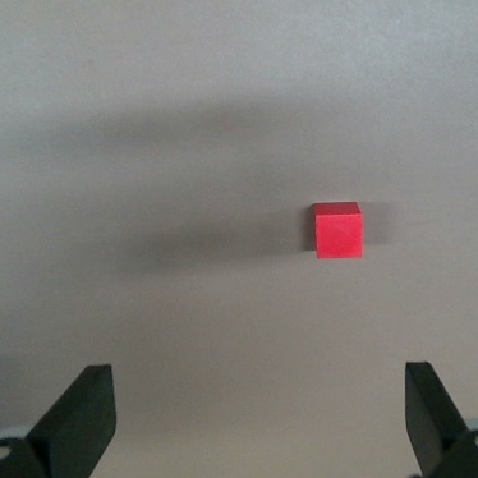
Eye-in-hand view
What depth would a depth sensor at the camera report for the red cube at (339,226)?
Its depth is about 37.6 centimeters.
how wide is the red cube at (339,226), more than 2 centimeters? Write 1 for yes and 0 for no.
1
